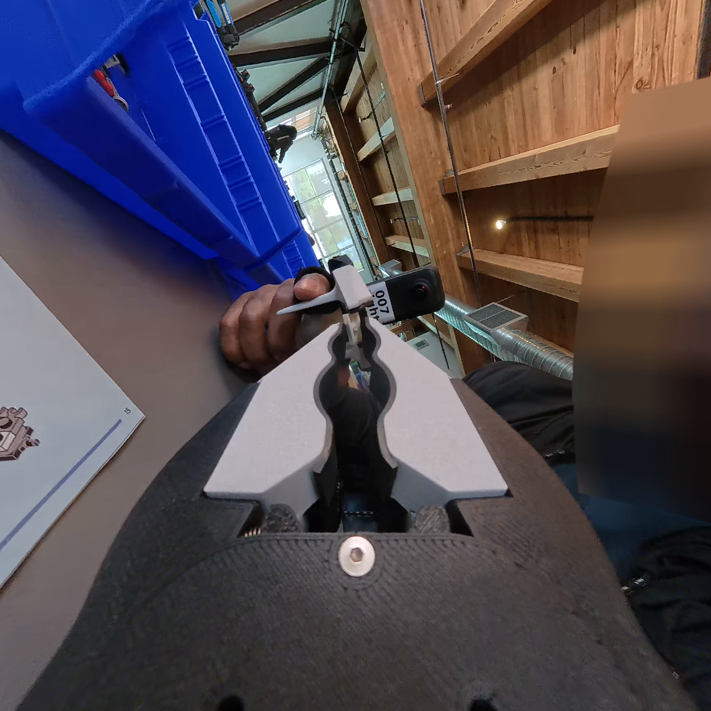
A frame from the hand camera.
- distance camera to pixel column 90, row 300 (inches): 6
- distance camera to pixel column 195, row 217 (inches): 8
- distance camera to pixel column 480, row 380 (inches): 18
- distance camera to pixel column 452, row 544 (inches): 2
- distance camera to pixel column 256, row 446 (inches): 3
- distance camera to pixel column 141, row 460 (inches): 5
